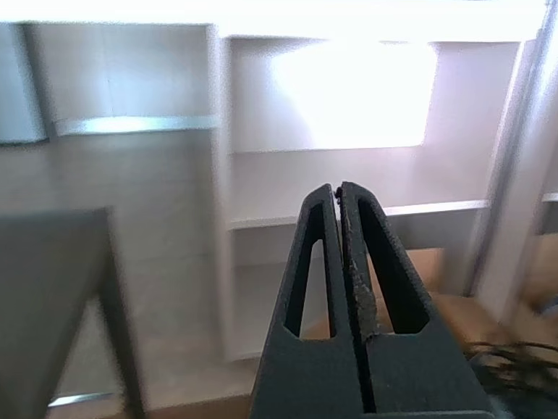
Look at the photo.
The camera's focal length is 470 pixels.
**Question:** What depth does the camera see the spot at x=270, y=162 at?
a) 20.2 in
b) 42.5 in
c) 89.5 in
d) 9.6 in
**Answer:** b

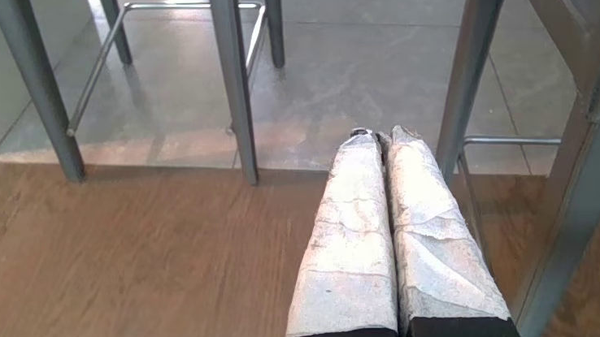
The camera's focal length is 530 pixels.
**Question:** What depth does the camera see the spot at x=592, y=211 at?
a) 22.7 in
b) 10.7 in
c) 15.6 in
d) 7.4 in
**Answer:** c

